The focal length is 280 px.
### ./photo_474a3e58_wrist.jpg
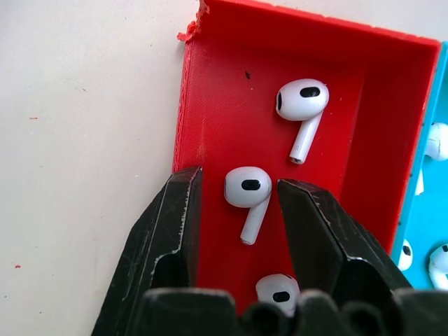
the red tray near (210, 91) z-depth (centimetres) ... 10.2
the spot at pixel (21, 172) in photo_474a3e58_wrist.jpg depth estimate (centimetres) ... 10.1
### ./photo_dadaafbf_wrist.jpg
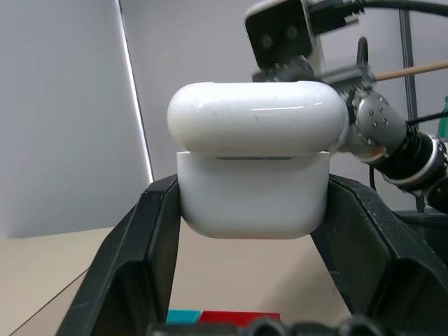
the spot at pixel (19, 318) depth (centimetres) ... 35.0
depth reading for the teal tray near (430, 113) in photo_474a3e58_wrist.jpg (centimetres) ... 8.5
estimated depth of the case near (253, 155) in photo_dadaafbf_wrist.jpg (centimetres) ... 8.0
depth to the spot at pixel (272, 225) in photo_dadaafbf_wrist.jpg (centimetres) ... 8.6
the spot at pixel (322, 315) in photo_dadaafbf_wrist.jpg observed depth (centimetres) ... 25.7
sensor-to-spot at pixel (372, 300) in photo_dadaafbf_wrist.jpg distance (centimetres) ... 6.4
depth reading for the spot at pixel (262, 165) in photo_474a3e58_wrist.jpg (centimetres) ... 10.9
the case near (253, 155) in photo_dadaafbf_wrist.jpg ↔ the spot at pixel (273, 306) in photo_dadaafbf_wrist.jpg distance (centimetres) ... 25.2
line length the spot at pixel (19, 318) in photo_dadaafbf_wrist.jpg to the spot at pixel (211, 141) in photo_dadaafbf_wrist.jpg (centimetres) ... 42.7
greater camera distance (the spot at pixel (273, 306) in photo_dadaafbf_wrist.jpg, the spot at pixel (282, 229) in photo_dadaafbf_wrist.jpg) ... spot at pixel (273, 306) in photo_dadaafbf_wrist.jpg
